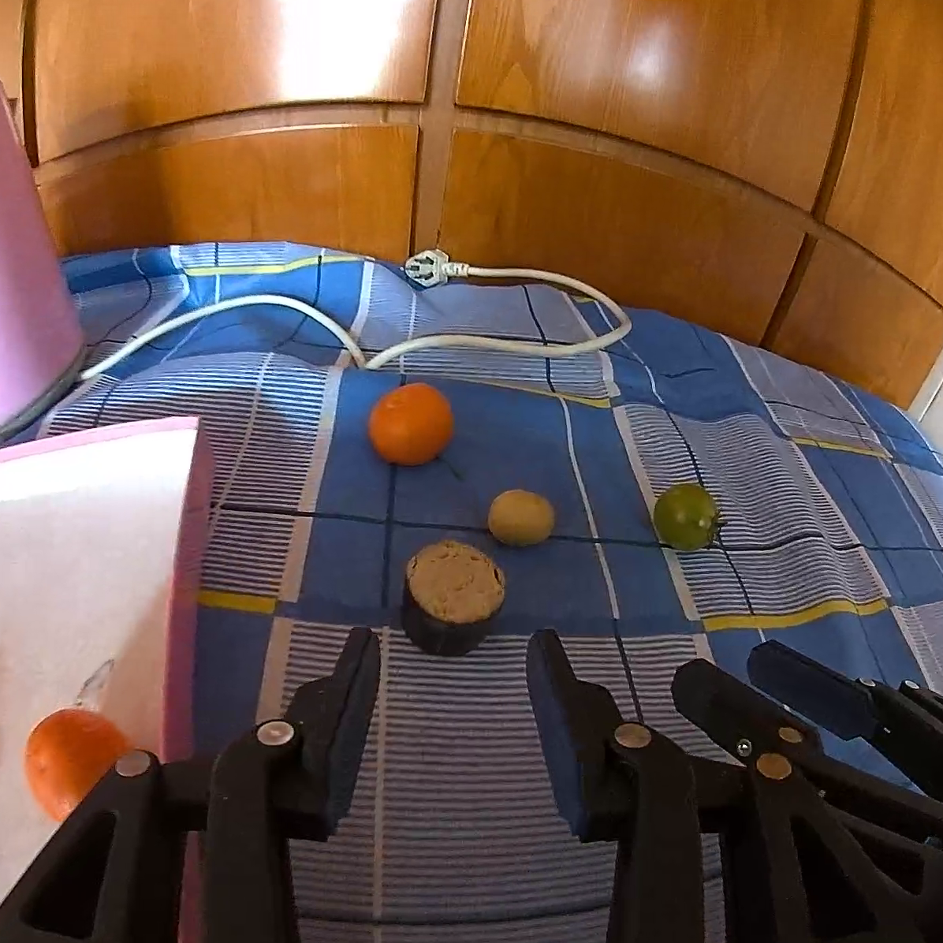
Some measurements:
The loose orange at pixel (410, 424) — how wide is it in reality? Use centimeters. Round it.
~4 cm
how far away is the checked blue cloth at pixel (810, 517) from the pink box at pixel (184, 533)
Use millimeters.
~328 mm
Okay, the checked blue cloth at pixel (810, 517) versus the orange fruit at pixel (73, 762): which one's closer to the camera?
the orange fruit
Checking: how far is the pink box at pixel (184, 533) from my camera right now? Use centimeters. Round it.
~15 cm
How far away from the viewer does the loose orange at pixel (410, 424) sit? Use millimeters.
~219 mm
